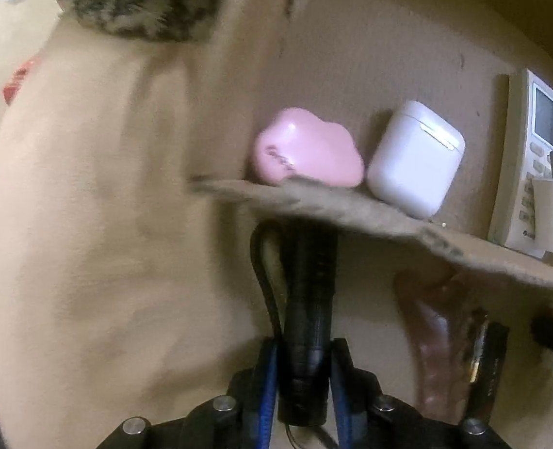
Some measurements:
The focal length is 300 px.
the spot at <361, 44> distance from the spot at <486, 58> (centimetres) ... 7.6
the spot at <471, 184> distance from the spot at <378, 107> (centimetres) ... 5.7
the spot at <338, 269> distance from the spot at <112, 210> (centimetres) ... 9.6
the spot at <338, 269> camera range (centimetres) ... 11.8
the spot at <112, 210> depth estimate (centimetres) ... 10.8
